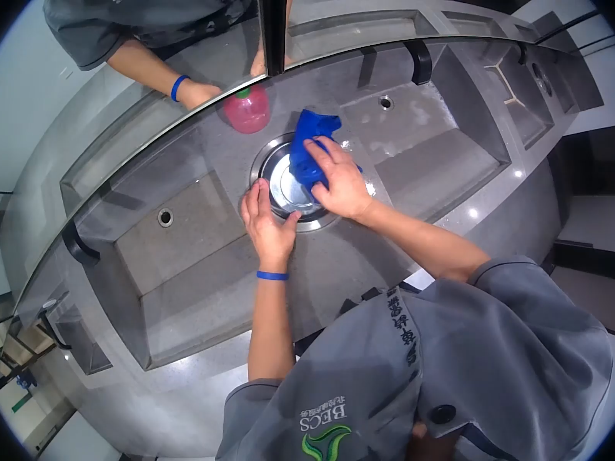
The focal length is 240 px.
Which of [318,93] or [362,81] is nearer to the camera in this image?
[318,93]

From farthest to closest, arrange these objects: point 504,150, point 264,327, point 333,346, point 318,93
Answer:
point 504,150, point 318,93, point 264,327, point 333,346

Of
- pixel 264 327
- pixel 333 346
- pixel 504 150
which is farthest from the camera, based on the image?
pixel 504 150

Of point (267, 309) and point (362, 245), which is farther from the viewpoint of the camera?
point (362, 245)

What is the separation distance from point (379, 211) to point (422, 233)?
0.083 metres

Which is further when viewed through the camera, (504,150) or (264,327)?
(504,150)

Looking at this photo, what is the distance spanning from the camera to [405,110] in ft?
2.213

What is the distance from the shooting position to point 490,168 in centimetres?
58.1

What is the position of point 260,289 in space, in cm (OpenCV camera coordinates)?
(-8.2, 10.2, 39.7)

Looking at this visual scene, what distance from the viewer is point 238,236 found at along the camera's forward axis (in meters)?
0.662

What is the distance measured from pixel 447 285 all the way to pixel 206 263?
0.593 meters

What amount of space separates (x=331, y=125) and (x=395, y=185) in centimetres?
28.3

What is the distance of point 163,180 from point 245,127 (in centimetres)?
27.1

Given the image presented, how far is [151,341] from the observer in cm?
54.7

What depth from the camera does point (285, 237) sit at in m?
0.415

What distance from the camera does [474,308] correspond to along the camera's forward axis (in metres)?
0.178

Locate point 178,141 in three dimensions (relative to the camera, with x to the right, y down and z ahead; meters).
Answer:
(-0.284, -0.194, 0.437)

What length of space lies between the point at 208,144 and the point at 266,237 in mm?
241

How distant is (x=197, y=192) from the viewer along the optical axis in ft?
2.035

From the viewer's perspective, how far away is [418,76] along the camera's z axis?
37.2cm

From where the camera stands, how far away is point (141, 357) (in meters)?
0.494

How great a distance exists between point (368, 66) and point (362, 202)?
41.3 centimetres

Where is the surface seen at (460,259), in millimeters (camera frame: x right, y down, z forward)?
(225, 43, 295)
